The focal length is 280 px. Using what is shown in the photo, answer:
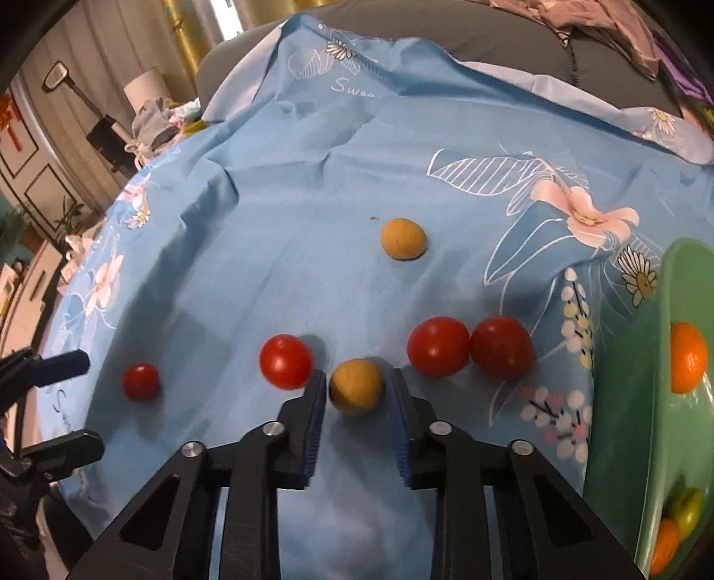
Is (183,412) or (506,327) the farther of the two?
(183,412)

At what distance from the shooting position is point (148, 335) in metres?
0.166

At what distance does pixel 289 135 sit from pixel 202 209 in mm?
113

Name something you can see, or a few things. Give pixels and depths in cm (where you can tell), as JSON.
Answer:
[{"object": "orange fruit", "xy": [687, 364]}, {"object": "tan round fruit", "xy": [357, 386], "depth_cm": 11.2}, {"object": "lamp", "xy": [143, 84]}, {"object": "green bowl", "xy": [633, 401]}]

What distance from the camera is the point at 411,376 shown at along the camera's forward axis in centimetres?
13.2

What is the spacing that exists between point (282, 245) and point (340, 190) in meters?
0.065

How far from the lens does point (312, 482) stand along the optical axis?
0.365 ft

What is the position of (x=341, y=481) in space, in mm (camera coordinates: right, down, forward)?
(-7, 82, 110)

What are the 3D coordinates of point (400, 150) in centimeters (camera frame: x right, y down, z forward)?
(3.6, -12.3, 19.1)

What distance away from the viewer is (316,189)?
0.213 m

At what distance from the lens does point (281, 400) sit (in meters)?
0.137

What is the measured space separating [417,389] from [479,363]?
0.033 m

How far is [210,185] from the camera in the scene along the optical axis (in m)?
0.213

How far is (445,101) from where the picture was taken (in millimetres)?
305

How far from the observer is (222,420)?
0.444ft

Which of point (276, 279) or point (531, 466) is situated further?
point (276, 279)

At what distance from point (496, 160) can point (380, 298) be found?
0.138 m

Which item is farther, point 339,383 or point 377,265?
point 377,265
